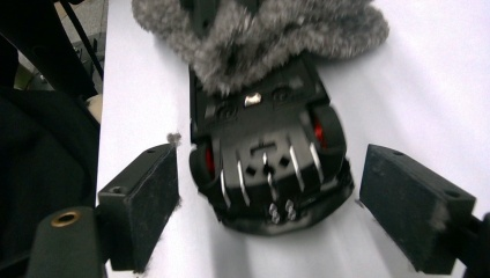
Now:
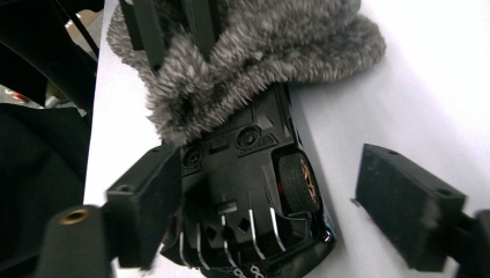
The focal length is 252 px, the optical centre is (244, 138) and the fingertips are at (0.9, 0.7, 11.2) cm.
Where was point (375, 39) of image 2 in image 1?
[381, 23]
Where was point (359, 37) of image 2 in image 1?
[368, 21]
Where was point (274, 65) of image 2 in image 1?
[310, 33]
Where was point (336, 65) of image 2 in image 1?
[352, 43]
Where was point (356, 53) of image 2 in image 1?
[367, 34]
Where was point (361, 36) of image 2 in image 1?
[369, 20]
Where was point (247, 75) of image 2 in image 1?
[287, 38]
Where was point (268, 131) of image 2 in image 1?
[299, 90]
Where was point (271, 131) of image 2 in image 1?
[302, 90]
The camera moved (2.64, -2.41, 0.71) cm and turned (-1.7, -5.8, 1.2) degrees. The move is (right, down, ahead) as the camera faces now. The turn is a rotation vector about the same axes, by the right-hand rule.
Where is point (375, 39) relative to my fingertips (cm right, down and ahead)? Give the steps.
Same point in image 1: (381, 23)
Lens distortion: small
Corrected for the turn = (381, 23) rotated by (1.7, 5.8, -1.2) degrees = (416, 3)
Parallax in x = 416 - 375 = 41 px
Pixels from centre = 416 - 244 = 172 px
Depth = (focal length * move right - pixels from centre * move ahead) / parallax = (252 * 2.64 - 172 * 0.71) / 41 = (665.28 - 122.12) / 41 = 543.16 / 41 = 13.2 cm
Right of the camera = (x - centre x) * depth / focal length = (375 - 244) * 13.2 / 252 = 6.9 cm
Down from the camera = (y - centre y) * depth / focal length = (39 - 138) * 13.2 / 252 = -5.2 cm
From the fingertips = (right, down, depth) - fingertips = (6.9, -5.2, 13.2) - (0.9, 0.7, 11.2) = (6.0, -5.9, 2.0) cm
Would closing now pinch that exact spot? no
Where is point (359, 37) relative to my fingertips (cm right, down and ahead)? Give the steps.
Same point in image 1: (368, 21)
Lens distortion: small
Corrected for the turn = (368, 21) rotated by (1.7, 5.8, -1.2) degrees = (401, 2)
Parallax in x = 401 - 359 = 42 px
Pixels from centre = 401 - 244 = 157 px
Depth = (focal length * move right - pixels from centre * move ahead) / parallax = (252 * 2.64 - 157 * 0.71) / 42 = (665.28 - 111.47) / 42 = 553.81 / 42 = 13.2 cm
Right of the camera = (x - centre x) * depth / focal length = (359 - 244) * 13.2 / 252 = 6.0 cm
Down from the camera = (y - centre y) * depth / focal length = (37 - 138) * 13.2 / 252 = -5.3 cm
From the fingertips = (right, down, depth) - fingertips = (6.0, -5.3, 13.2) - (0.9, 0.7, 11.2) = (5.1, -6.0, 2.0) cm
Would closing now pinch that exact spot? no
